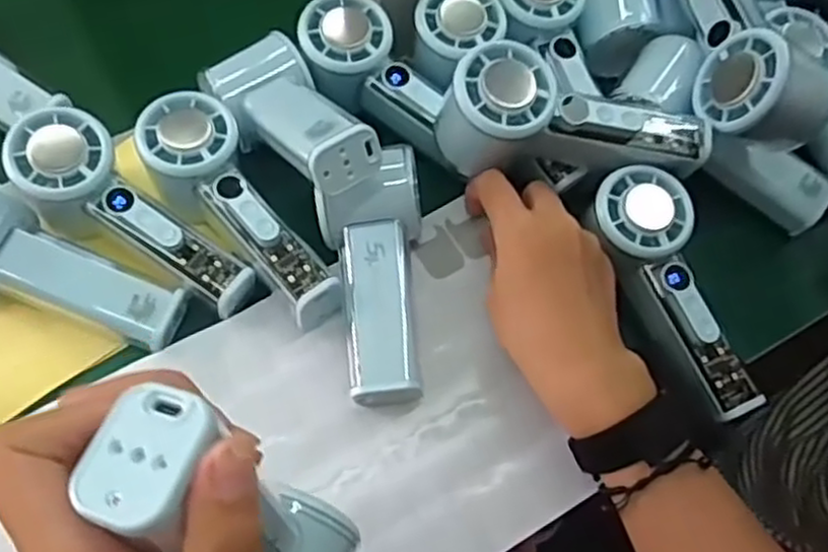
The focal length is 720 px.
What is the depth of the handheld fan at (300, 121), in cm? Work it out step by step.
Opposite edges: (234, 55), (352, 183)
Actual size ~ 10.3 cm
Size in pixels = sqrt((352 - 234)**2 + (183 - 55)**2) = 174 px
Distance = focal length * actual size / size in pixels = 720 * 10.3 / 174 = 42.6 cm
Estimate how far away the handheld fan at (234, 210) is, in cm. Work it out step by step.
Opposite edges: (157, 98), (309, 329)
Actual size ~ 16.1 cm
Size in pixels = sqrt((309 - 157)**2 + (329 - 98)**2) = 277 px
Distance = focal length * actual size / size in pixels = 720 * 16.1 / 277 = 41.8 cm
